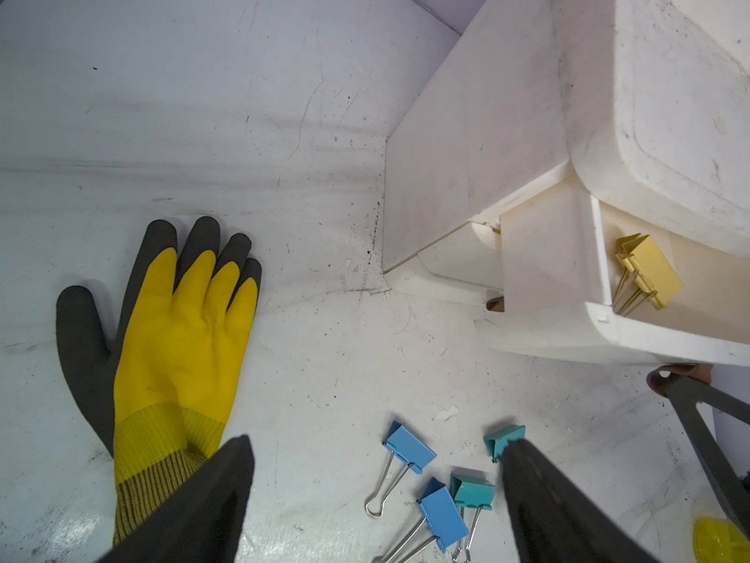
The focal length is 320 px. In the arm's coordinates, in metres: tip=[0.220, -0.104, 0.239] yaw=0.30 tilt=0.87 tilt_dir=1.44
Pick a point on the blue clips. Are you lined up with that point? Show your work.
Blue clips: pixel (410, 449)
Going straight down, the gripper lands at: (277, 406)
Offset right in the image ~ 0.132 m
Offset up in the image ~ -0.042 m
Image right, in the arm's axes = (cos(yaw), sin(yaw)) = (cos(0.30), sin(0.30)) = (0.955, 0.296)
Image up, in the arm's axes = (-sin(yaw), cos(yaw)) = (-0.296, 0.955)
Move = offset right * image right + offset up * image up = 0.132 * (0.955, 0.296) + (-0.042) * (-0.296, 0.955) = (0.138, -0.001) m
Goal = tip + move = (0.220, -0.104) + (0.138, -0.001) = (0.358, -0.105) m
Length of the move = sqrt(0.138**2 + (-0.001)**2) = 0.138 m
Lined up (within 0.02 m)? 0.138 >= 0.02, so no
